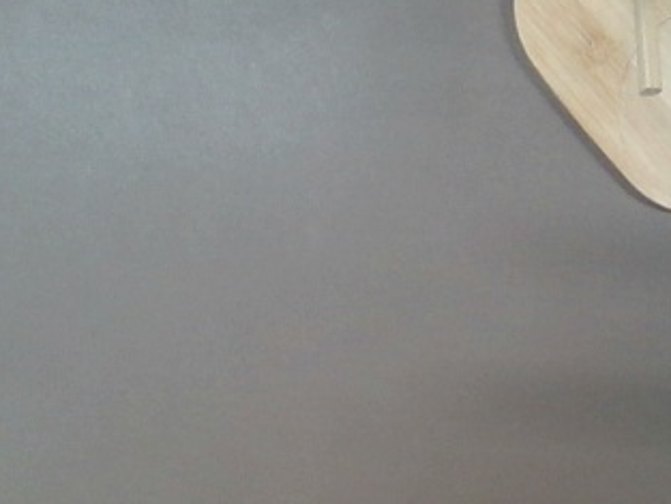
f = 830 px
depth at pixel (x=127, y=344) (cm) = 57.7
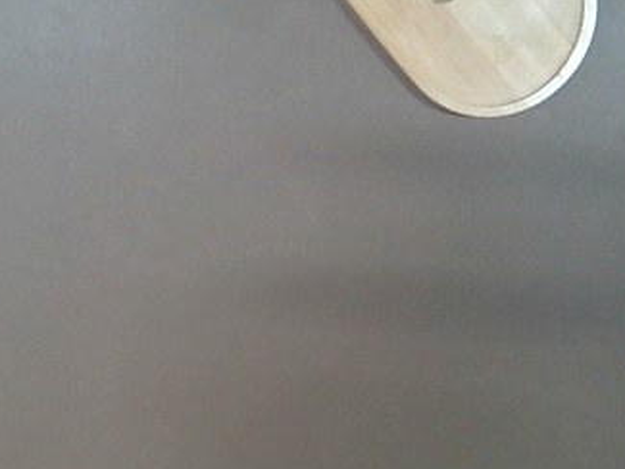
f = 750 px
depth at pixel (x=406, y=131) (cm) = 54.6
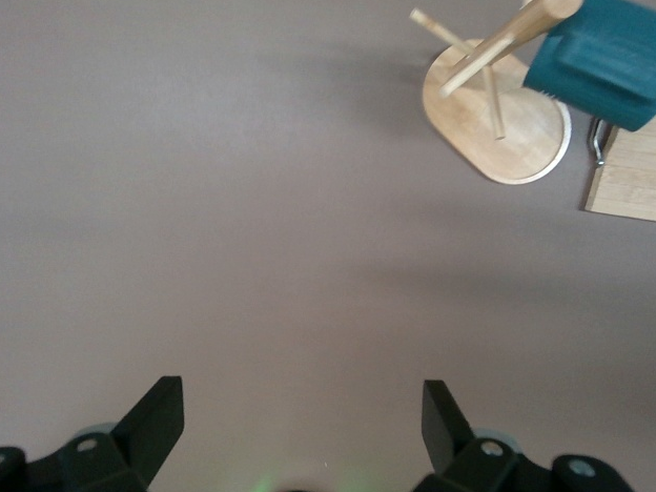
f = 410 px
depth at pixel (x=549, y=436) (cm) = 66.4
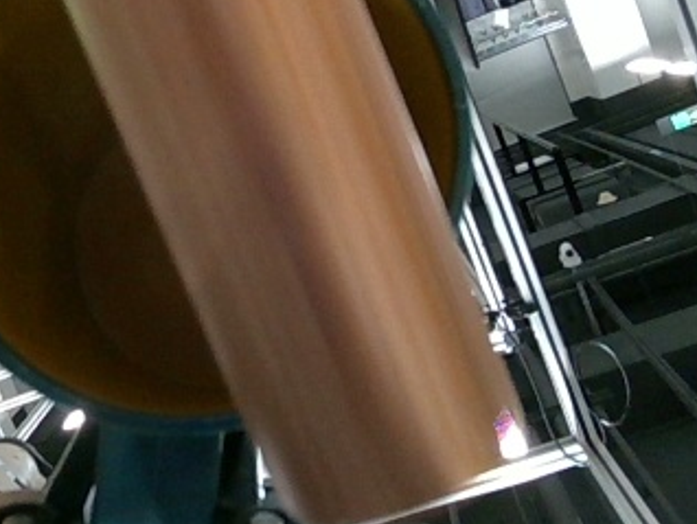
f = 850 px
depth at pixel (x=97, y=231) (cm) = 16.6
